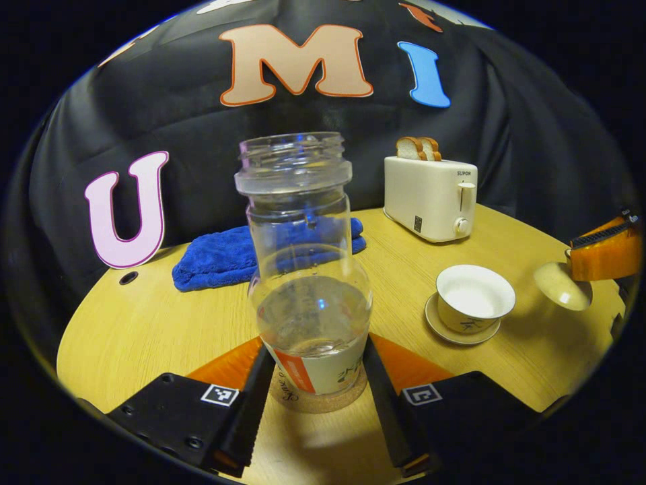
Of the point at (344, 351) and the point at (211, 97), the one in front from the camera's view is the point at (344, 351).
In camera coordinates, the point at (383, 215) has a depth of 52 cm.
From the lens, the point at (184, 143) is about 35 cm away.
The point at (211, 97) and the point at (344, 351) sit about 53 cm from each other.
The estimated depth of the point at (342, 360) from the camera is 10 cm.
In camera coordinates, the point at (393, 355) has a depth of 10 cm.
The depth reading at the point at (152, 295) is 27 cm.
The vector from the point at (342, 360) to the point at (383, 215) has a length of 47 cm.
